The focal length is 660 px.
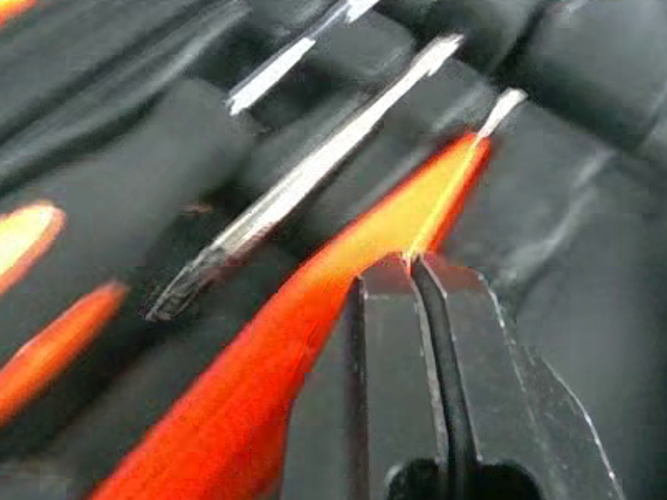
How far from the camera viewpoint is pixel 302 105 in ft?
0.439

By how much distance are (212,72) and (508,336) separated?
0.283 ft

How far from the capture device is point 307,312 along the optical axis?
0.104 m

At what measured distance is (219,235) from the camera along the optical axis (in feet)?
0.368

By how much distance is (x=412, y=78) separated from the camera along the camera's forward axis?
5.36 inches

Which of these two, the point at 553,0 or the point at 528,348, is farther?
the point at 553,0

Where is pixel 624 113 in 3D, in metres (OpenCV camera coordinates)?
(0.063, -0.030, 0.139)

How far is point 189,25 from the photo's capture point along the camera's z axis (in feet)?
0.430

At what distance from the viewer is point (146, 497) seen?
8.6 cm

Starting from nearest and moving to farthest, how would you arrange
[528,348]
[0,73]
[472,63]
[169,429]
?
[528,348] → [169,429] → [0,73] → [472,63]

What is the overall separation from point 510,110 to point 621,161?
27mm

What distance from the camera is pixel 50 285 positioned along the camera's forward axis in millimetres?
95

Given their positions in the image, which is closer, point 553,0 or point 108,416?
point 108,416

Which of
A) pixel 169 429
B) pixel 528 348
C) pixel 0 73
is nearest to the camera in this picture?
pixel 528 348

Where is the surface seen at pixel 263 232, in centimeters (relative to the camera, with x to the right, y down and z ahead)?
(-1.2, -0.3, 11.3)

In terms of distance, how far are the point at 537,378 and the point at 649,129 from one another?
3.73 inches

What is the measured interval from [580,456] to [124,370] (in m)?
0.068

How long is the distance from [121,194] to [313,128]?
0.039 metres

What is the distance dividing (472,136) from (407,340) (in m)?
0.073

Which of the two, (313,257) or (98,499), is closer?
(98,499)

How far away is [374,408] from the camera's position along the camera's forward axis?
61 mm

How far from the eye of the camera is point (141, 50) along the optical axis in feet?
0.409

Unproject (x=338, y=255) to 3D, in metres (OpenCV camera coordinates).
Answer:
(0.001, 0.001, 0.110)
